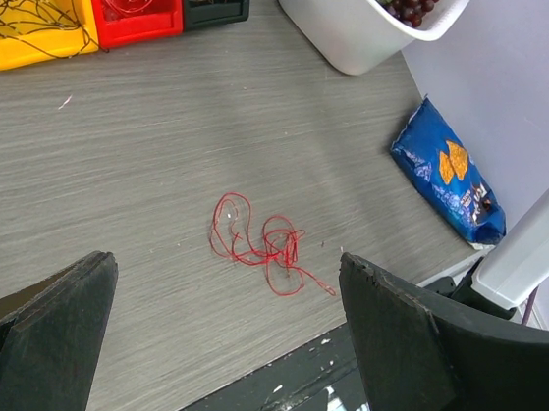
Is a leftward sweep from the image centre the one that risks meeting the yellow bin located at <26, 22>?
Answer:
yes
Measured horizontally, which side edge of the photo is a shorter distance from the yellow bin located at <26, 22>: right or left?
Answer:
left
